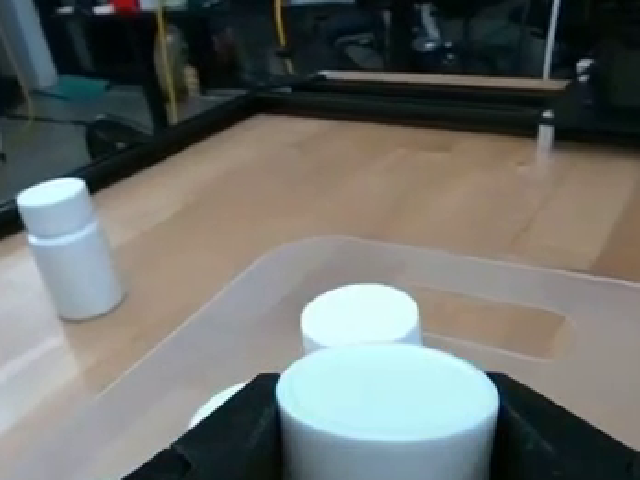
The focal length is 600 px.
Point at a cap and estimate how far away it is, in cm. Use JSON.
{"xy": [54, 203], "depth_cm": 30.0}
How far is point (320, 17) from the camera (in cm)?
190.2
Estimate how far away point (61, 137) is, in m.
3.770
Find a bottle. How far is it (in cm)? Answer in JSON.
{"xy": [67, 240], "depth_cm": 30.8}
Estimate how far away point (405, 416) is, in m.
0.088
